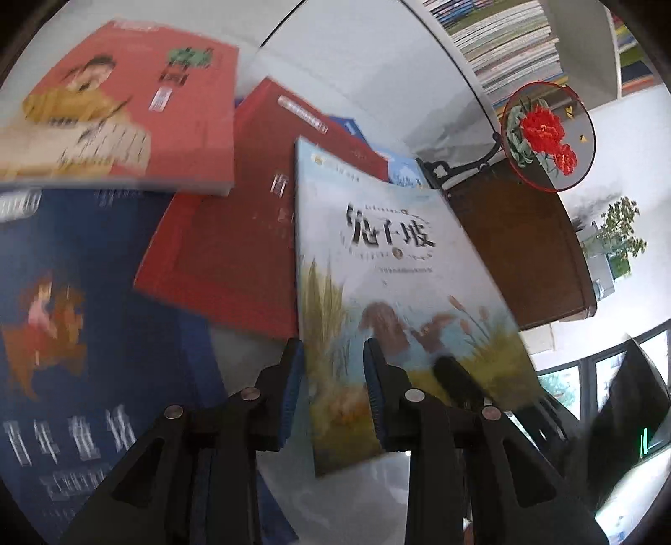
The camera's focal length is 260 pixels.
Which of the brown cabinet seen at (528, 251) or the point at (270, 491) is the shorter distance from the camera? the point at (270, 491)
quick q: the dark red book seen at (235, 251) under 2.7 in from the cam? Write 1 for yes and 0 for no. 0
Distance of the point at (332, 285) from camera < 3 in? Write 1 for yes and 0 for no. 0
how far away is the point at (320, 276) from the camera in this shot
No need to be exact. 6 in
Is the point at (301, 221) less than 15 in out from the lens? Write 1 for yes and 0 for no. 1
